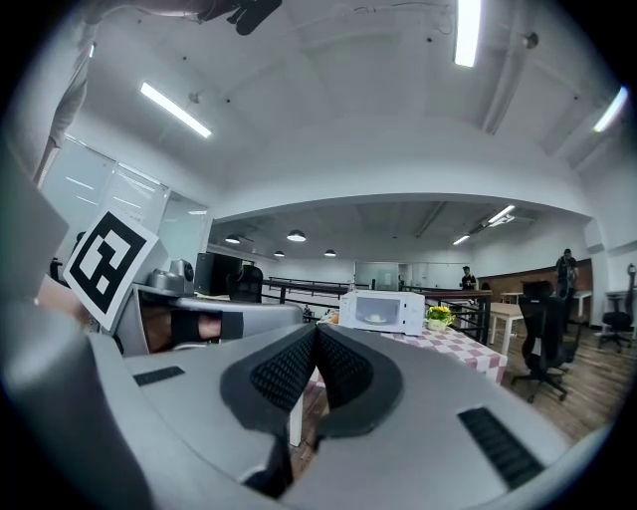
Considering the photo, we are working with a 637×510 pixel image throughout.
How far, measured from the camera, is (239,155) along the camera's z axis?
9.575ft

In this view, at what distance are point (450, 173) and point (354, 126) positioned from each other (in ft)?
5.553

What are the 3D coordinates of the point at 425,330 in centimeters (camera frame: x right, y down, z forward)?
(73.6, 53.5, 84.6)

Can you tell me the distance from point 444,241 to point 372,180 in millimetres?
5030

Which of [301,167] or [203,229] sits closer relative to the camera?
[301,167]

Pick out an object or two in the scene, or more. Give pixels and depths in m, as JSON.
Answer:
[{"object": "microwave", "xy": [380, 312], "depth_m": 0.962}]

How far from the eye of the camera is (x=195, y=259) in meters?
2.599

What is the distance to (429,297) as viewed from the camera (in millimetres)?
1343

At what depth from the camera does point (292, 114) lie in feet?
6.879

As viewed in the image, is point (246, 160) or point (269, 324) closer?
point (269, 324)

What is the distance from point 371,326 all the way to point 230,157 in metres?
4.171

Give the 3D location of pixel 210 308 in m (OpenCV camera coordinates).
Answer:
(-0.072, 0.037, 0.083)

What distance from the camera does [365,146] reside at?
6.421ft

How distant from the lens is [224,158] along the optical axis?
285.3cm

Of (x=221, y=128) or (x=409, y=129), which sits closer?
(x=409, y=129)

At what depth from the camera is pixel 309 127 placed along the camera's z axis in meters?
2.416

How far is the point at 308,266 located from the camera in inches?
239.77

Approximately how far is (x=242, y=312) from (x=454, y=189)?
2.295 metres
